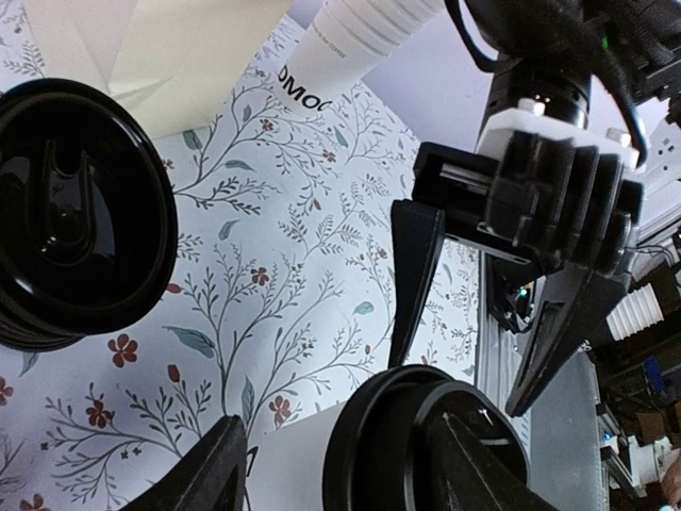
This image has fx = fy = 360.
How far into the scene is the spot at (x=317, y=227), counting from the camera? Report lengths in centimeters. Roughly 30.3 centimeters.
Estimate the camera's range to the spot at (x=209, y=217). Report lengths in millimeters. Roughly 235 millimeters.
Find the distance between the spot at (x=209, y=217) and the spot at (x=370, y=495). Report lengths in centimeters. Roughly 20.0 centimeters.
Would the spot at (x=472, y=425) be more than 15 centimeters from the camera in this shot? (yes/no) No.
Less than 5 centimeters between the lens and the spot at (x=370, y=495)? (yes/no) No.
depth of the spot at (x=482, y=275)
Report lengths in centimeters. Roughly 48.3 centimeters.
